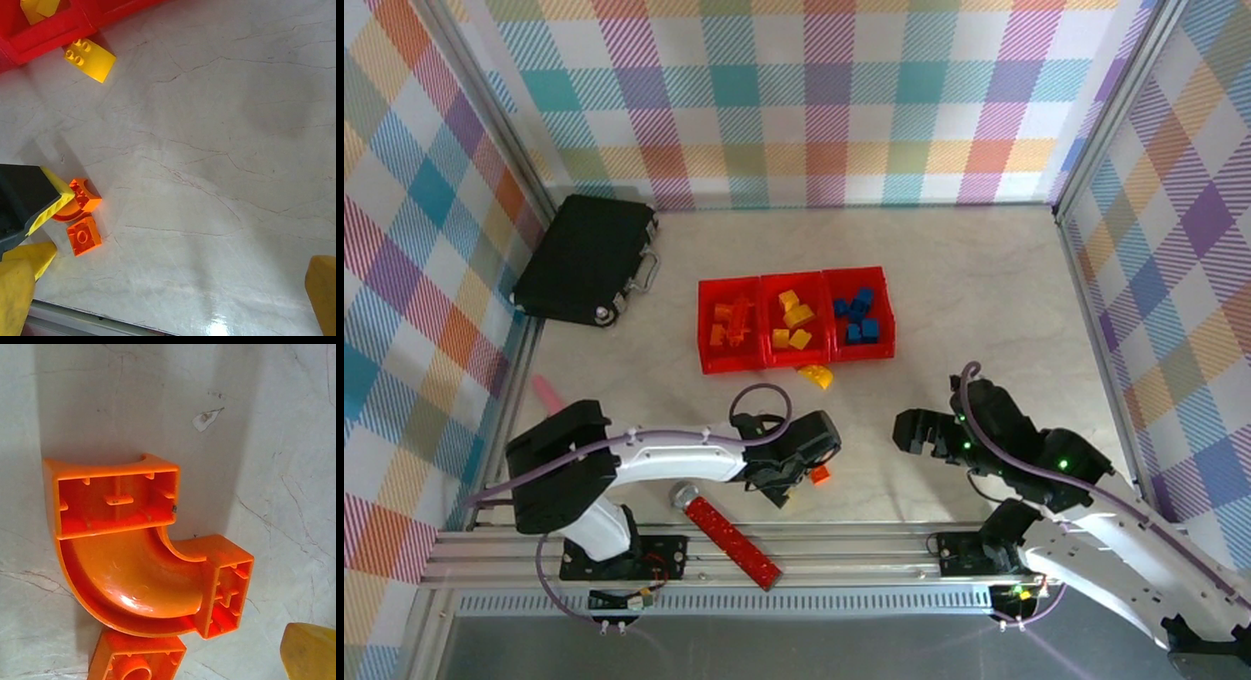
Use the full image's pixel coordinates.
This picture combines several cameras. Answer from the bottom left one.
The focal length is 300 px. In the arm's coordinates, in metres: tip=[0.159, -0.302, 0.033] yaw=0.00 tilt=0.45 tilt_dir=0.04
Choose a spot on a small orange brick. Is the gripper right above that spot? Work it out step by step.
Small orange brick: at (134, 678)
Spot straight below the gripper: (124, 631)
Gap right in the image ≈ 0.004 m
Gap up in the image ≈ -0.027 m
Image right, in the arm's axes = (cos(yaw), sin(yaw)) = (cos(0.00), sin(0.00)) = (1.000, 0.000)
Image up, in the arm's axes = (-sin(yaw), cos(yaw)) = (0.000, 1.000)
Move = gap right × image right + gap up × image up = 0.004 × (1.000, 0.000) + (-0.027) × (0.000, 1.000) = (0.004, -0.027) m
Target = tip + move = (0.159, -0.302) + (0.004, -0.027) = (0.163, -0.329) m
Length of the move = √(0.004² + (-0.027)²) = 0.027 m
Lined up (within 0.02 m)? 0.027 ≥ 0.02, so no
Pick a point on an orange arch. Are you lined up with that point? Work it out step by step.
Orange arch: at (125, 573)
Spot straight below the gripper: (124, 631)
Gap right in the image ≈ 0.001 m
Gap up in the image ≈ 0.022 m
Image right, in the arm's axes = (cos(yaw), sin(yaw)) = (cos(0.00), sin(0.00)) = (1.000, 0.000)
Image up, in the arm's axes = (-sin(yaw), cos(yaw)) = (0.000, 1.000)
Move = gap right × image right + gap up × image up = 0.001 × (1.000, 0.000) + 0.022 × (0.000, 1.000) = (0.001, 0.022) m
Target = tip + move = (0.159, -0.302) + (0.001, 0.022) = (0.160, -0.280) m
Length of the move = √(0.001² + 0.022²) = 0.022 m
Lined up (within 0.02 m)? 0.022 ≥ 0.02, so no
